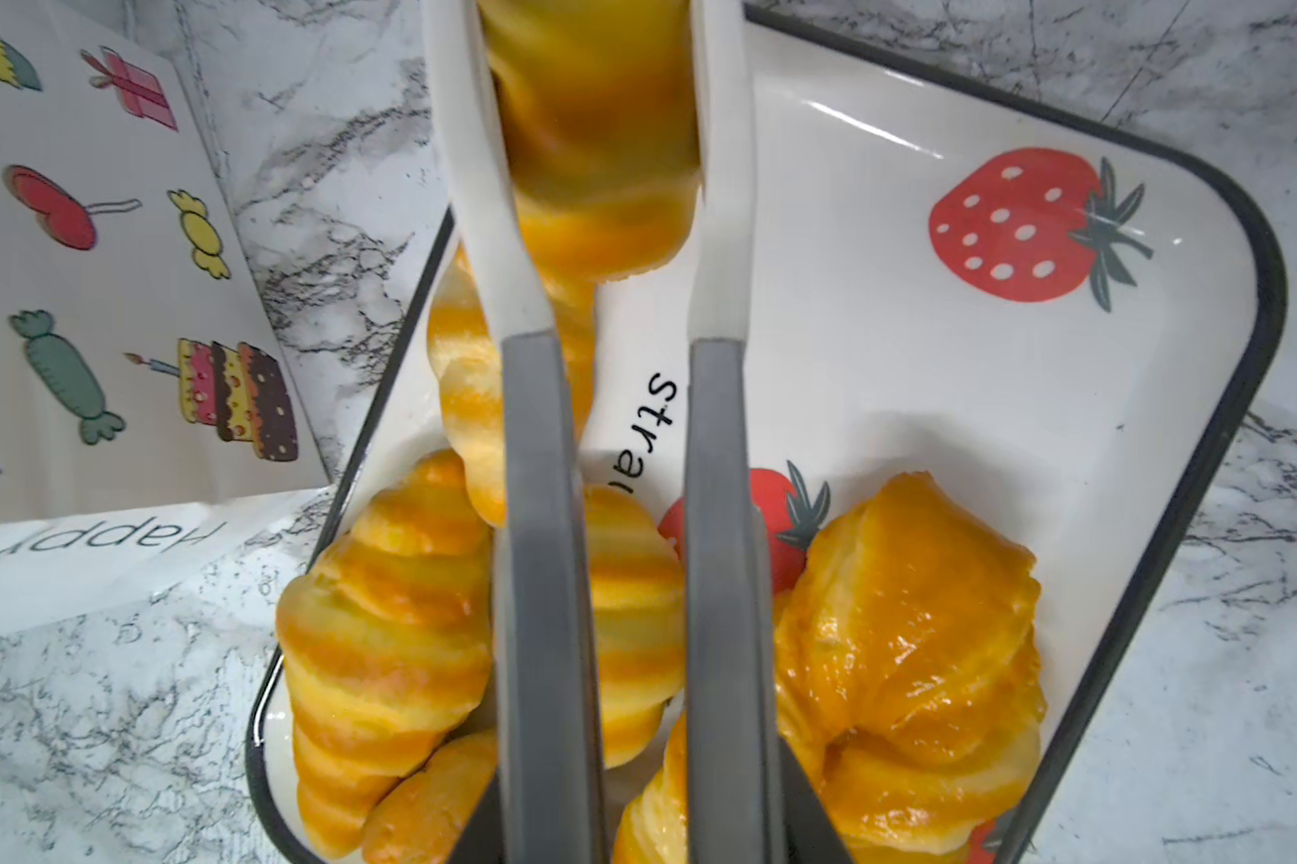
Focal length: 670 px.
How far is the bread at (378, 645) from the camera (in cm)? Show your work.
True size ≈ 7.6 cm
Edges: (298, 578), (464, 717)
Size in pixels = √((464 − 298)² + (717 − 578)²) = 217 px
Depth = focal length × true size ÷ size in pixels = 670 × 7.6 ÷ 217 = 23.5 cm
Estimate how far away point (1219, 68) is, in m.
0.209
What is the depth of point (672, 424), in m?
0.249
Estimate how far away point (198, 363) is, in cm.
24.8
